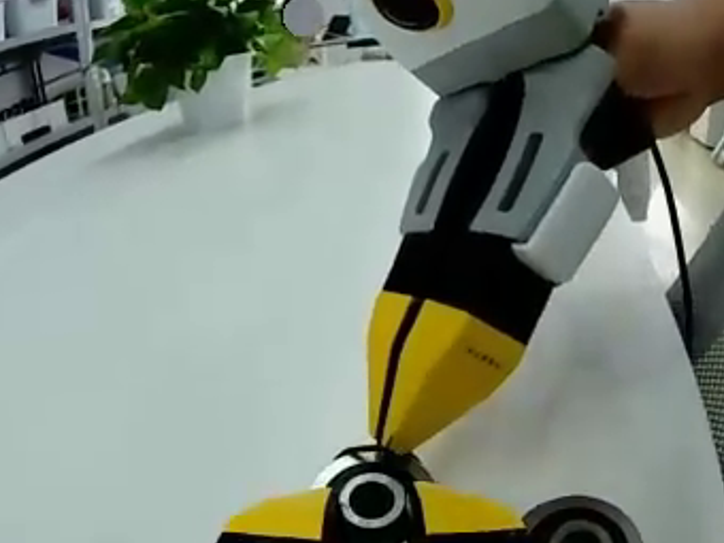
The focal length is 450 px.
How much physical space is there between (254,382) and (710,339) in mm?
242

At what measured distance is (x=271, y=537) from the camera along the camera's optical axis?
0.08 m

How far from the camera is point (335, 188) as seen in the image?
40.5 cm

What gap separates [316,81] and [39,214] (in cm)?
93.3

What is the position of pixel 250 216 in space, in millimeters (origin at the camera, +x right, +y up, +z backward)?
(-94, 46, -368)

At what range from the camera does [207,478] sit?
153 millimetres

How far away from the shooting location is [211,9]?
611 millimetres

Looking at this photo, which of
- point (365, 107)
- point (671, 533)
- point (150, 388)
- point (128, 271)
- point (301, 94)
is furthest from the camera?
point (301, 94)

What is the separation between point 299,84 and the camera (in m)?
1.22

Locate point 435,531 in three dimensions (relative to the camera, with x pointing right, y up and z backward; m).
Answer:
(0.014, -0.053, -0.080)

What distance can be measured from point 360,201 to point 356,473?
27.0 cm

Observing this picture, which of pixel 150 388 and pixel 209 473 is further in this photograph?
pixel 150 388

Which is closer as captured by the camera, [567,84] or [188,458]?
[567,84]

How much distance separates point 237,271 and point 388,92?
749mm

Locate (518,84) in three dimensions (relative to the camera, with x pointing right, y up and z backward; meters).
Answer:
(0.051, 0.063, -0.134)

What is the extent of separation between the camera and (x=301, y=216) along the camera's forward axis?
359 millimetres

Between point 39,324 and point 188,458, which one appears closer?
point 188,458

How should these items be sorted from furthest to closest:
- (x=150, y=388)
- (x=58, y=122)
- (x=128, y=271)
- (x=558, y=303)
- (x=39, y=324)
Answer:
(x=58, y=122) → (x=128, y=271) → (x=39, y=324) → (x=558, y=303) → (x=150, y=388)

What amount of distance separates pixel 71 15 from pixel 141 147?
205.7 cm

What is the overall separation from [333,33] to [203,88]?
1.49 meters

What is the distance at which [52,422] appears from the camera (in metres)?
0.18

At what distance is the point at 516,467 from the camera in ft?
0.48

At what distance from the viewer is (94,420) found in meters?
0.18
